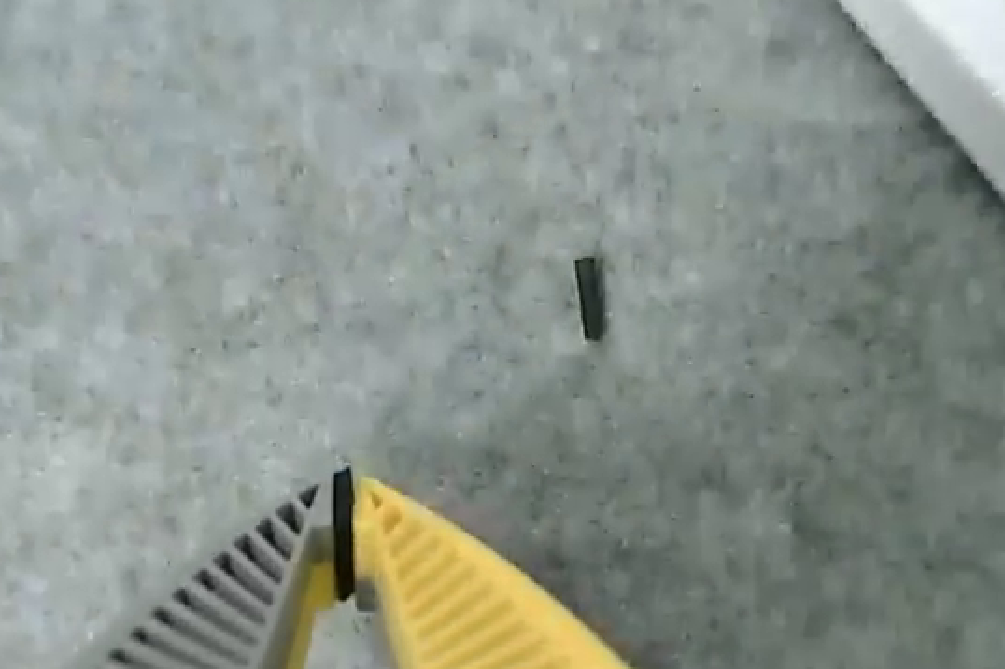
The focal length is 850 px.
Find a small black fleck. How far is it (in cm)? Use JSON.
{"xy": [591, 298], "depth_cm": 13.0}
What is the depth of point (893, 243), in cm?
12.7
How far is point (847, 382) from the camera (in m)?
0.13
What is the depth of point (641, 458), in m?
0.13
